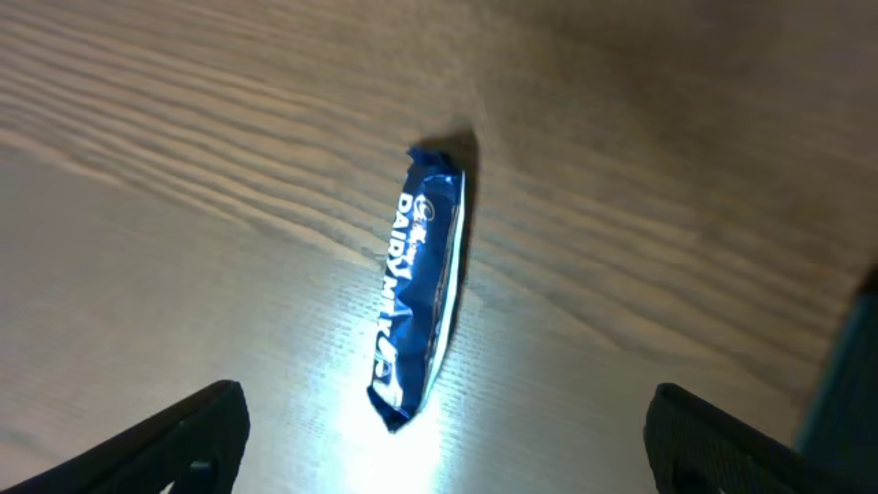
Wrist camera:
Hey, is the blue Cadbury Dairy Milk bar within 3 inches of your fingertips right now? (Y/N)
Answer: N.
